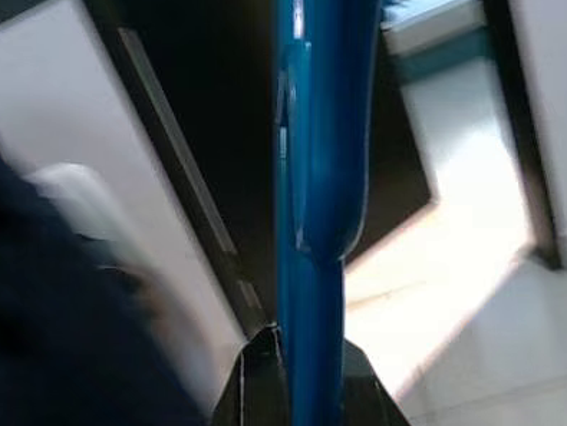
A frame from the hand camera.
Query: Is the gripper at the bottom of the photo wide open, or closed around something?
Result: It looks closed around the blue object.
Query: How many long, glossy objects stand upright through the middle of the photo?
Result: There is one.
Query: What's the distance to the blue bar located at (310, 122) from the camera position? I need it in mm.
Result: 60 millimeters
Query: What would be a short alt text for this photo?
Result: Gripper holding a blue object near a doorway
